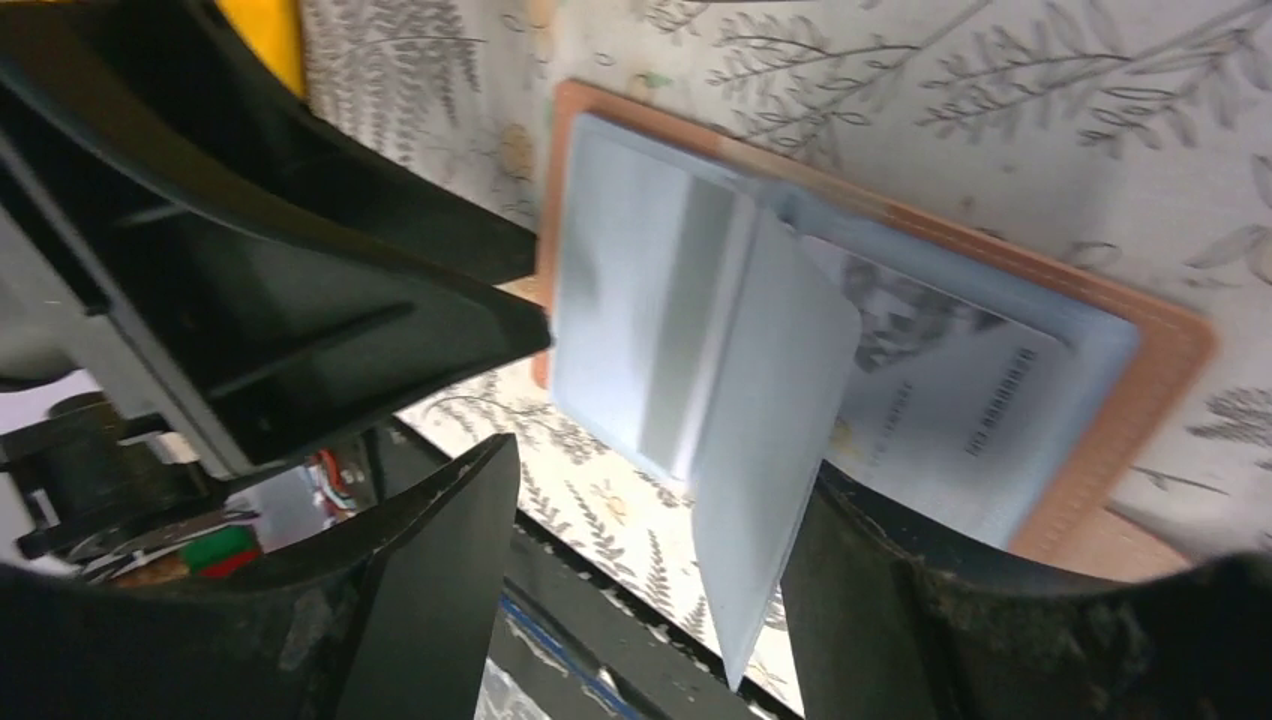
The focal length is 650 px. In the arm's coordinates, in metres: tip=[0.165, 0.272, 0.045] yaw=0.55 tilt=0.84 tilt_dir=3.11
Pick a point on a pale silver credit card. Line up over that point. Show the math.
Pale silver credit card: pixel (956, 374)
Where the gripper would land: (713, 403)
Offset right in the image ≈ 0.054 m
Offset up in the image ≈ 0.025 m
Image right, in the arm's axes = (cos(yaw), sin(yaw)) = (cos(0.55), sin(0.55)) = (0.853, 0.523)
Image up, in the arm's axes = (-sin(yaw), cos(yaw)) = (-0.523, 0.853)
Move = offset right × image right + offset up × image up = 0.054 × (0.853, 0.523) + 0.025 × (-0.523, 0.853) = (0.033, 0.050) m
Goal = tip + move = (0.165, 0.272) + (0.033, 0.050) = (0.198, 0.322) m
Length of the move = √(0.033² + 0.050²) = 0.060 m
Lined up already (within 0.02 m)? 0.060 ≥ 0.02, so no
